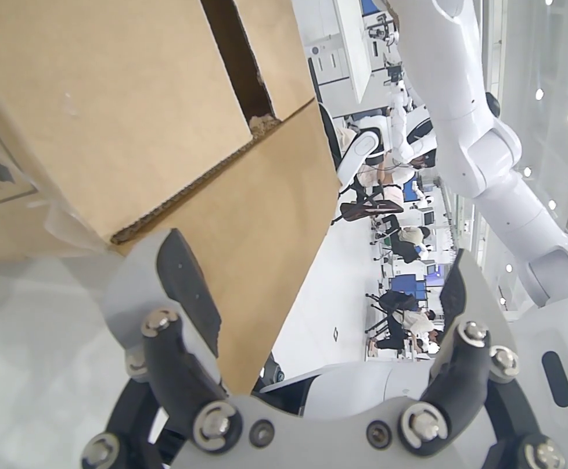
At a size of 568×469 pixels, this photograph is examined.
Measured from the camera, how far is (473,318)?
81mm

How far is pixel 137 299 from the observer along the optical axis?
0.09 m

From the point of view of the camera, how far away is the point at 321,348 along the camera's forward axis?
2.67m

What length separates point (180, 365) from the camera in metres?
0.07

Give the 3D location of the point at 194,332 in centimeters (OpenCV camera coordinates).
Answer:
(-2.7, 3.0, 8.6)

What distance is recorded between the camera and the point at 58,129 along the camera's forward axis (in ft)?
0.30

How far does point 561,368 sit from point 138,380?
0.45 m

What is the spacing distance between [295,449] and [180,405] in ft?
0.10

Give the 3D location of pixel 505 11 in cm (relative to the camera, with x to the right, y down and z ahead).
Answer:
(389.6, -401.9, 422.1)

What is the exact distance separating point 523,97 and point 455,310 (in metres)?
7.35

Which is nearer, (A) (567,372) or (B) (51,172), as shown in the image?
(B) (51,172)

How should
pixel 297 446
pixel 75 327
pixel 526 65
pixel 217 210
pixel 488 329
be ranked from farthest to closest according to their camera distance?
pixel 526 65 > pixel 75 327 > pixel 217 210 > pixel 488 329 > pixel 297 446

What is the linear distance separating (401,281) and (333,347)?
272.9 cm

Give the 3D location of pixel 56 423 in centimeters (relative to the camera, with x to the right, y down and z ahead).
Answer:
(-17.4, 14.4, 21.8)

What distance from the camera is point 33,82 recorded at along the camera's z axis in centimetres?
8.6

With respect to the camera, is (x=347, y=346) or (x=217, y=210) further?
(x=347, y=346)

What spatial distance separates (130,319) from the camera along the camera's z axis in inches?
3.43

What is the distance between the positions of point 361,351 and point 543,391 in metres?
3.82

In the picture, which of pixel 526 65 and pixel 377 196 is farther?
pixel 526 65

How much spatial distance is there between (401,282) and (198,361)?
18.008ft

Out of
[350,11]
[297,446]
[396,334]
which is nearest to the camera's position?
[297,446]

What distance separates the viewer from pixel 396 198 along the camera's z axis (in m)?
2.94

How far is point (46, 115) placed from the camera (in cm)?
8.9
